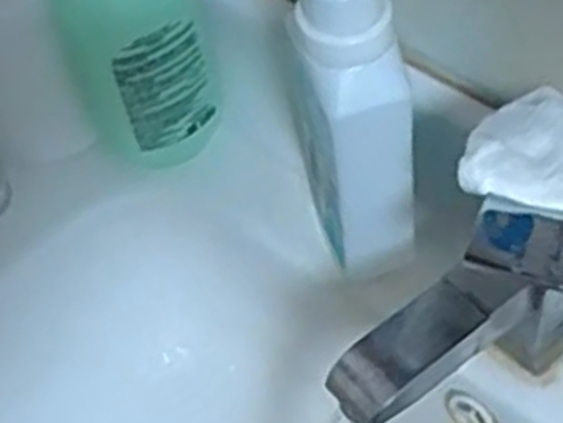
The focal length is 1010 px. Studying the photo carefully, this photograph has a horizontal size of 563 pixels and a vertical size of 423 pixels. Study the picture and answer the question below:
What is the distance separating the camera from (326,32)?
444mm

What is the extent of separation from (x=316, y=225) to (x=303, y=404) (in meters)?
0.13

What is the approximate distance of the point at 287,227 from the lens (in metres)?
0.61

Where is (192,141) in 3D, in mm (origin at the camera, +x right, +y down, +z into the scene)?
(-56, -45, 642)

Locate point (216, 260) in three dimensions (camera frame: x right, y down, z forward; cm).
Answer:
(-4.2, 3.2, 65.5)

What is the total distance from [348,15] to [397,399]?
0.550ft

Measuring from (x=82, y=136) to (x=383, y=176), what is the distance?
0.23 metres

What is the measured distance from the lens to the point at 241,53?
24.48 inches

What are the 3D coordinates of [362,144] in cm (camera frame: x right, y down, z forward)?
(4.0, -3.2, 48.3)

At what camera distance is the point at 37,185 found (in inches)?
26.07

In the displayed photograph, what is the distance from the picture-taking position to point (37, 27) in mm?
563

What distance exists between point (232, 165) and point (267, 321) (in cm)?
10.5

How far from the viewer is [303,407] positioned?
65.5cm

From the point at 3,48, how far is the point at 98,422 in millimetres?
237

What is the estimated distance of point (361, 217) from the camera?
536mm

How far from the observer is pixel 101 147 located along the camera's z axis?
2.193ft

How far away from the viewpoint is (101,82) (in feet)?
2.03

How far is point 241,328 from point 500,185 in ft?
0.97

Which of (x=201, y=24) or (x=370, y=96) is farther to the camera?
(x=201, y=24)
